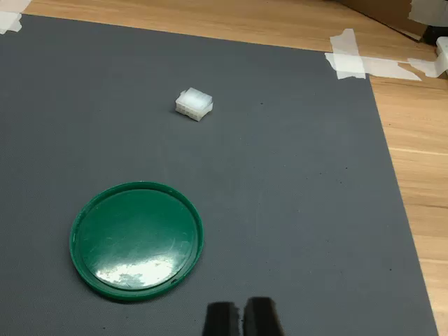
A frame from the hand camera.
Q1. distance from camera to the green lid?
A1. 28.6 centimeters

Q2. Quick one: is the green lid under 15 centimeters wide? (yes/no)
A2. Yes

Q3. Judging by the image, how wide do you think the white terminal is?
A3. 3.0 centimeters

